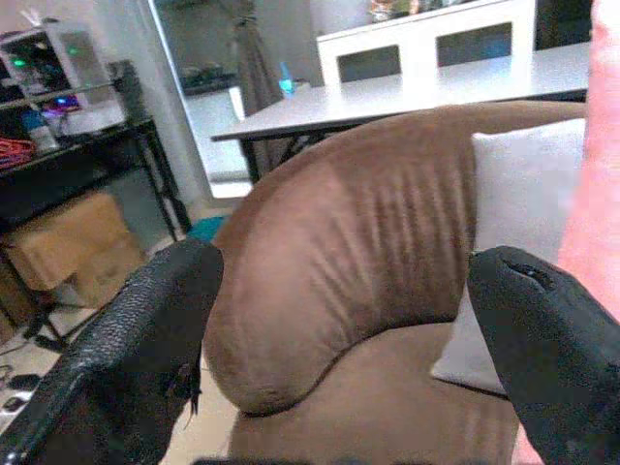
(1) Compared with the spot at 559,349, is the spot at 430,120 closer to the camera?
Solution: No
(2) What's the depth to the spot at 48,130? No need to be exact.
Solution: 158 centimetres
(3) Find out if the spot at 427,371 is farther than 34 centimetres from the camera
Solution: Yes
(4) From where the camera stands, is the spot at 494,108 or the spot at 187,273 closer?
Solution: The spot at 187,273
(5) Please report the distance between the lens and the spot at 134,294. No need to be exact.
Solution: 7 centimetres
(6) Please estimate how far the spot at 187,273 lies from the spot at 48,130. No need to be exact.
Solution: 188 centimetres
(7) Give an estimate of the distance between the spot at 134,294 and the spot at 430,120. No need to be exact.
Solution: 74 centimetres
